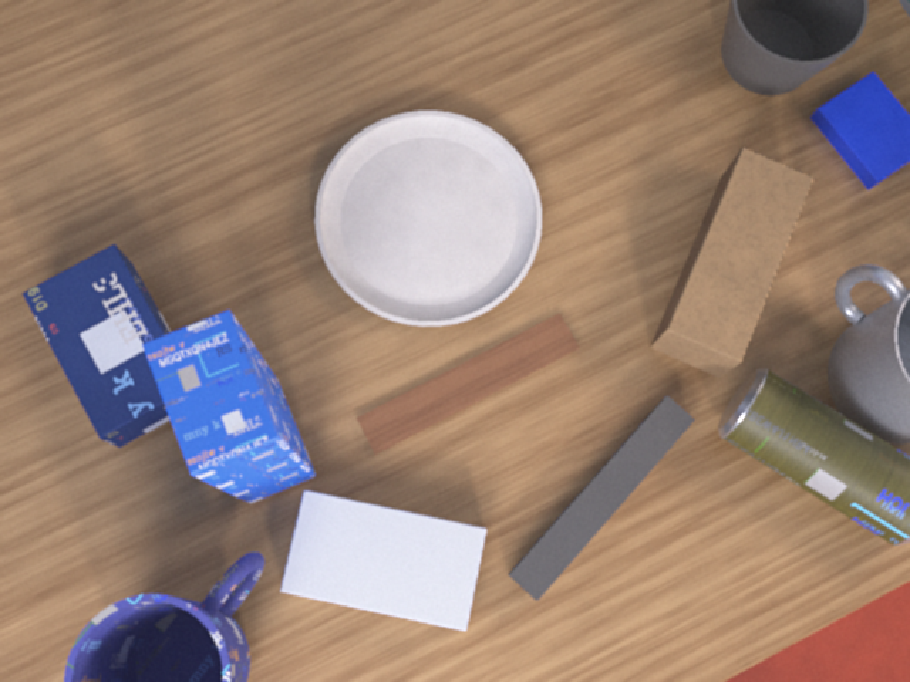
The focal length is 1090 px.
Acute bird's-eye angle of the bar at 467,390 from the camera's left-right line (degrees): 28 degrees
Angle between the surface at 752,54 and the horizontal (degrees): 82 degrees
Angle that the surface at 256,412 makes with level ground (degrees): 0 degrees
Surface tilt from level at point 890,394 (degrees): 90 degrees
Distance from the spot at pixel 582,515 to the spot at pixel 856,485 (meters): 0.17 m
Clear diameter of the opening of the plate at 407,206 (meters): 0.15 m
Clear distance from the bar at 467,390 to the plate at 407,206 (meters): 0.02 m
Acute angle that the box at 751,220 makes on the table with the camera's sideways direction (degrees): 66 degrees
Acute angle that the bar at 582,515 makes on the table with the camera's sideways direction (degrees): 48 degrees
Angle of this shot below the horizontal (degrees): 77 degrees
